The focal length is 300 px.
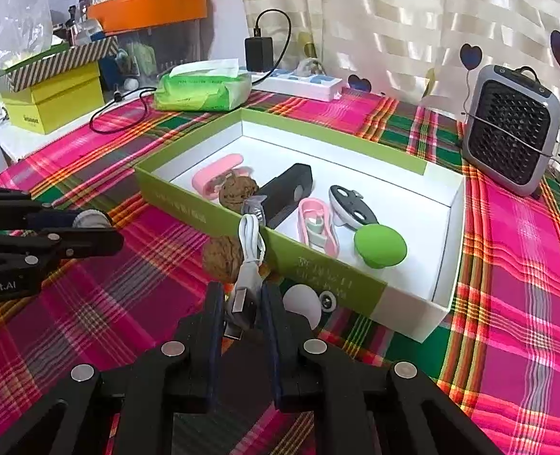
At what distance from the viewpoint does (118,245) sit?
0.545 ft

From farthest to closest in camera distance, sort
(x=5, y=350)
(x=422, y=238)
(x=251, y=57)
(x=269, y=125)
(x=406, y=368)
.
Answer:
1. (x=251, y=57)
2. (x=269, y=125)
3. (x=422, y=238)
4. (x=5, y=350)
5. (x=406, y=368)

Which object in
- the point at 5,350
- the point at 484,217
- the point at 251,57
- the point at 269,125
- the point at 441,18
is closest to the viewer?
the point at 5,350

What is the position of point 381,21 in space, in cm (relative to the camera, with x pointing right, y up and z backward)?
(18.5, 33.9, -38.8)

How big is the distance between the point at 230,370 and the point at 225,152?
8.86 inches

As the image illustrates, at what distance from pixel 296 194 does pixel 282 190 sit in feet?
0.055

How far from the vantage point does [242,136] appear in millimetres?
326

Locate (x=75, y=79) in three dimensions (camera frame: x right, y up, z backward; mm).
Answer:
(-356, 264, -384)

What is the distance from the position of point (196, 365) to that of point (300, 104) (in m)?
0.422

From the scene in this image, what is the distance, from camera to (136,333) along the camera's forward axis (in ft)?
0.490

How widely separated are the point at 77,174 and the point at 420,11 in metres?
0.559

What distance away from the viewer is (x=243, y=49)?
0.581 metres

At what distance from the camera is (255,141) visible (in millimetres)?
318

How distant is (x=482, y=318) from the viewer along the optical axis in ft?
0.524

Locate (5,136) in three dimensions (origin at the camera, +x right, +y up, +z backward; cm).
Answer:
(-58.8, 19.5, -40.8)

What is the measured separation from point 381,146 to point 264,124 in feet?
0.416

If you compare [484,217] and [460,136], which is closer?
[484,217]

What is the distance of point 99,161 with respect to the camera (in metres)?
0.296

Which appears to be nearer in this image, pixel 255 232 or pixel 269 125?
pixel 255 232

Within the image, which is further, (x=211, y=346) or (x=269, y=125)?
(x=269, y=125)

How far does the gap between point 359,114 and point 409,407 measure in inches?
16.34

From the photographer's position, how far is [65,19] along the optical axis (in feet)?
2.168

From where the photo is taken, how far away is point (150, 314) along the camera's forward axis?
160 millimetres
